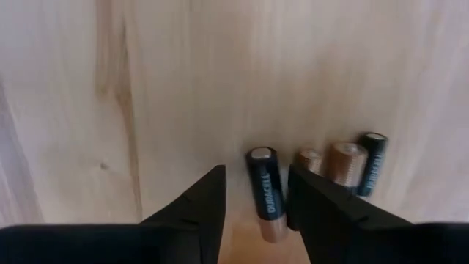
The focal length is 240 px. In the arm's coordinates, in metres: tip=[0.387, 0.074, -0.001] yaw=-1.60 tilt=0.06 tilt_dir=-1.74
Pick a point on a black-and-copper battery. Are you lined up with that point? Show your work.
Black-and-copper battery: at (371, 140)
Where the gripper would land: (258, 173)
Gap right in the image ≈ 0.051 m
Gap up in the image ≈ 0.015 m
Image right, in the arm's axes = (cos(yaw), sin(yaw)) = (cos(-1.60), sin(-1.60)) = (-0.029, -1.000)
Image up, in the arm's axes = (-sin(yaw), cos(yaw)) = (1.000, -0.029)
Move = gap right · image right + gap up · image up = 0.051 · (-0.029, -1.000) + 0.015 · (1.000, -0.029) = (0.014, -0.051) m
New position = tip + move = (0.387, 0.074) + (0.014, -0.051) = (0.401, 0.023) m
Length of the move = √(0.014² + (-0.051)²) = 0.053 m
Lined up (within 0.02 m)? 0.053 ≥ 0.02, so no
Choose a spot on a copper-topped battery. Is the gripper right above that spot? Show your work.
Copper-topped battery: at (349, 154)
Where the gripper would land: (258, 173)
Gap right in the image ≈ 0.039 m
Gap up in the image ≈ 0.010 m
Image right, in the arm's axes = (cos(yaw), sin(yaw)) = (cos(-1.60), sin(-1.60)) = (-0.029, -1.000)
Image up, in the arm's axes = (-sin(yaw), cos(yaw)) = (1.000, -0.029)
Move = gap right · image right + gap up · image up = 0.039 · (-0.029, -1.000) + 0.010 · (1.000, -0.029) = (0.009, -0.039) m
New position = tip + move = (0.387, 0.074) + (0.009, -0.039) = (0.396, 0.035) m
Length of the move = √(0.009² + (-0.039)²) = 0.040 m
Lined up (within 0.02 m)? 0.040 ≥ 0.02, so no
